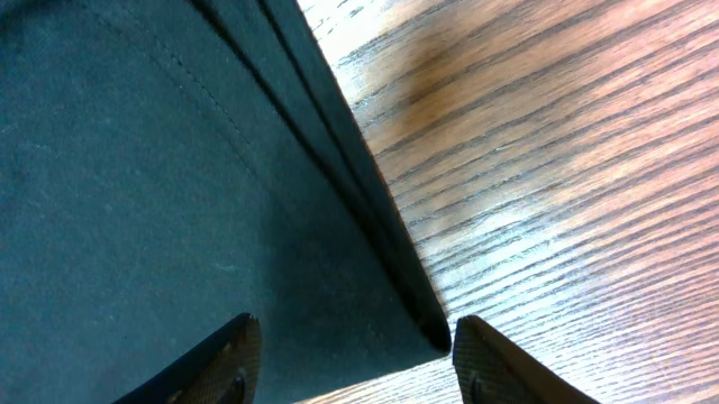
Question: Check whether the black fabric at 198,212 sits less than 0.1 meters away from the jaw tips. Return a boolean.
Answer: True

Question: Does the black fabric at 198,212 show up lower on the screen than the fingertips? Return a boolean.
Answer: False

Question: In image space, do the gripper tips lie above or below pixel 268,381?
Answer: Above

